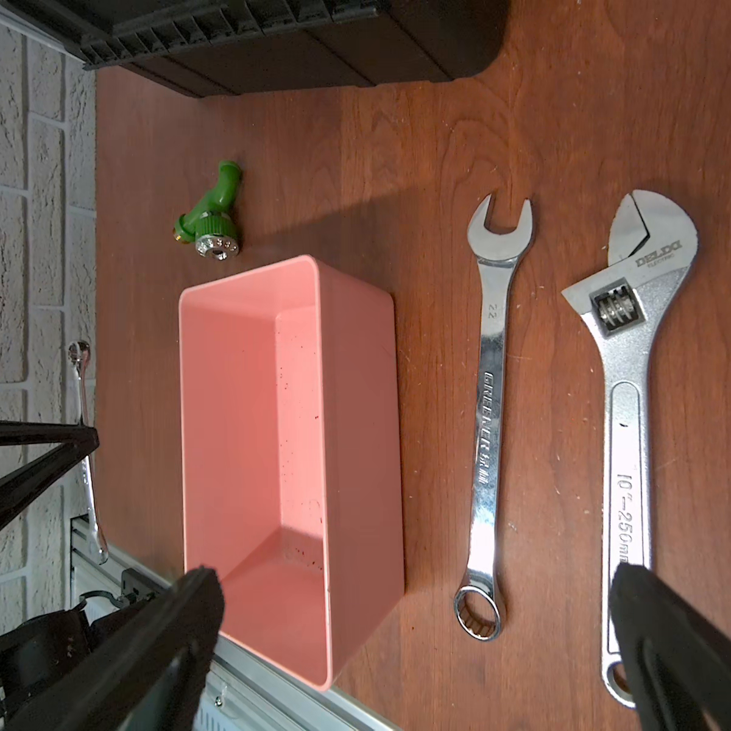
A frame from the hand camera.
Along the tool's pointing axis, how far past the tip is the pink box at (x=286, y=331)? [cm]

27.7

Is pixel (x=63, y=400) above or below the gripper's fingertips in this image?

above

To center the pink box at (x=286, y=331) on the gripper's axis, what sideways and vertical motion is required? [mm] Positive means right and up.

-127, -53

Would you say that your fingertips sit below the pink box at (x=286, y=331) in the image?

yes

